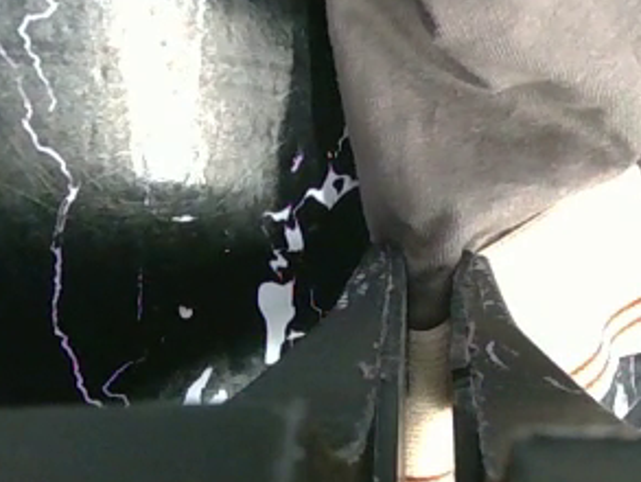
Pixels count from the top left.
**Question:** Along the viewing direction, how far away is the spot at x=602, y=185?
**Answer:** 149 mm

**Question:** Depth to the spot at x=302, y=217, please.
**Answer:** 139 mm

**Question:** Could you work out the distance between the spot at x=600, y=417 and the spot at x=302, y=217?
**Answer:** 68 mm

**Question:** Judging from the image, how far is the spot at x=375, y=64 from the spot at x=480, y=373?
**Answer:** 54 mm

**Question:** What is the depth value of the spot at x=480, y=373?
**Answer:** 93 mm

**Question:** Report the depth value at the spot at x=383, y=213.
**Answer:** 137 mm

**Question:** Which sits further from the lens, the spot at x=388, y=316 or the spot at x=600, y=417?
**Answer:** The spot at x=388, y=316

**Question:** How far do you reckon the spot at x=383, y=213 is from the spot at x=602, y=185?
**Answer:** 43 mm

